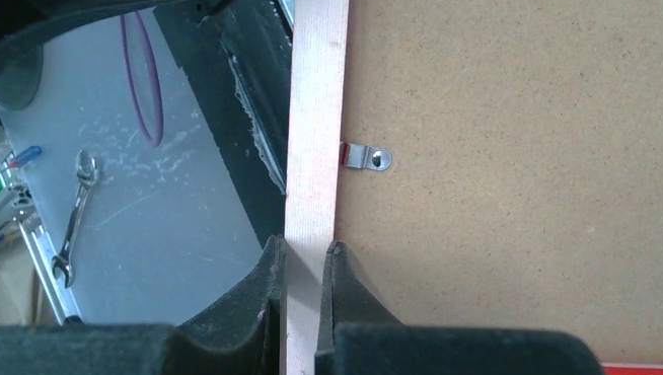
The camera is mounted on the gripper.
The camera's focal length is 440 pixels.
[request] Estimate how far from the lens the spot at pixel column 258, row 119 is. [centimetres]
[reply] 38.9 centimetres
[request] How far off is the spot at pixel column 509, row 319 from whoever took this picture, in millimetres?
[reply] 162 millimetres
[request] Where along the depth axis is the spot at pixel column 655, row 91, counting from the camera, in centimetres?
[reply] 13.8 centimetres
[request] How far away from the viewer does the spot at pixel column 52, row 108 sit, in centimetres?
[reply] 56.4 centimetres
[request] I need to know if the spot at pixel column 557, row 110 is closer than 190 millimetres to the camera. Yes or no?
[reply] yes
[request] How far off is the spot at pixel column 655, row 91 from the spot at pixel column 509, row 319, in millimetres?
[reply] 90 millimetres
